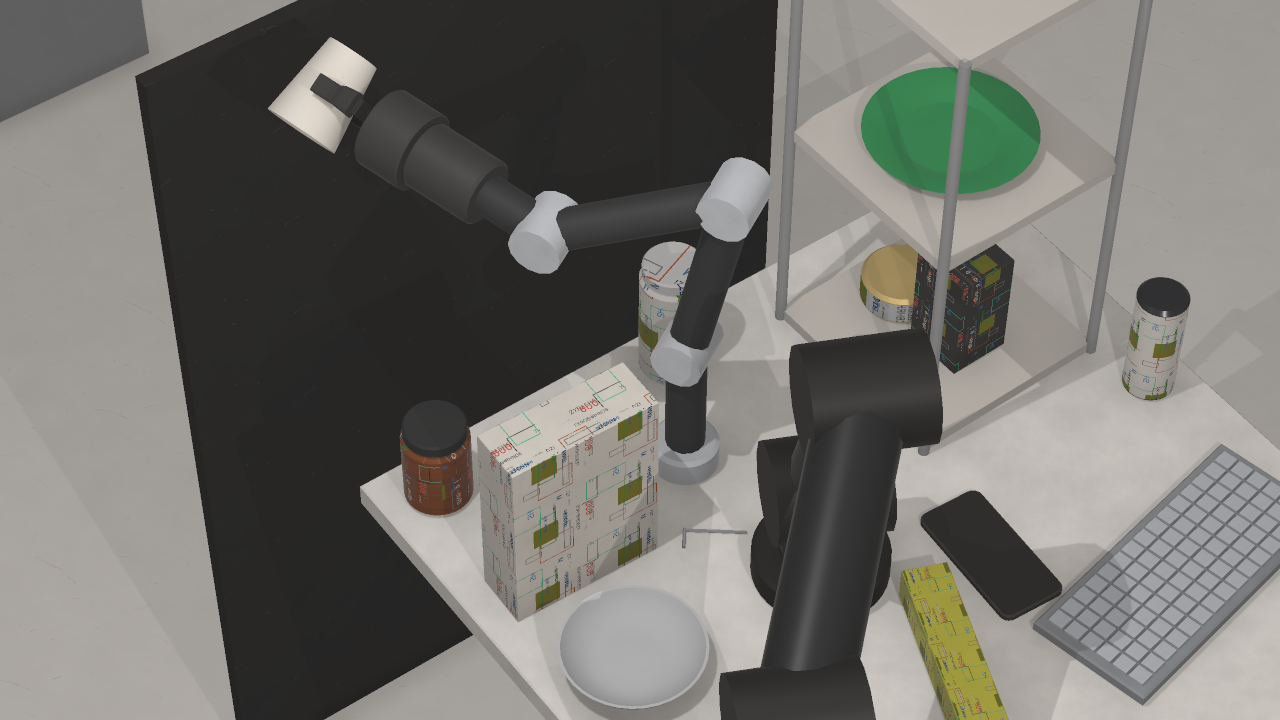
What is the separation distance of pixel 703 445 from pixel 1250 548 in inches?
21.22

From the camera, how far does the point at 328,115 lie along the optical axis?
3.062 metres

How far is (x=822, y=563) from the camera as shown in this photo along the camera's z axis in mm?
2712

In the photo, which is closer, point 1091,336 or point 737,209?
point 737,209

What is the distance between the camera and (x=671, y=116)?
3757mm

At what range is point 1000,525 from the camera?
10.487ft

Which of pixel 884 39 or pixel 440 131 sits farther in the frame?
pixel 884 39

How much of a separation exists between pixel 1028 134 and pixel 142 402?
1.698 metres

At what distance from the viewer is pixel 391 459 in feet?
12.634

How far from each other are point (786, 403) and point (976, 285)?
23.1 cm

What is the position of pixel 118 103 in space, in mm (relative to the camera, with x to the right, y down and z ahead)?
(-770, -379, 4844)

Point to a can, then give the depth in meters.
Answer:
(1155, 338), 3.238 meters

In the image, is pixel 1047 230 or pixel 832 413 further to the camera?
pixel 1047 230

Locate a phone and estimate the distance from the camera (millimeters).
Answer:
(991,555), 3172 millimeters

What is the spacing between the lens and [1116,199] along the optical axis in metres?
3.183

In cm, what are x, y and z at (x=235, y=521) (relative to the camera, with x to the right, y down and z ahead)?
(-46.1, 18.4, 374.2)

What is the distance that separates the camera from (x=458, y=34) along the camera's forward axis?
3436 millimetres

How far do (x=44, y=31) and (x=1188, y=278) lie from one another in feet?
5.506

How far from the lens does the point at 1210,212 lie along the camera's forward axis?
15.435ft
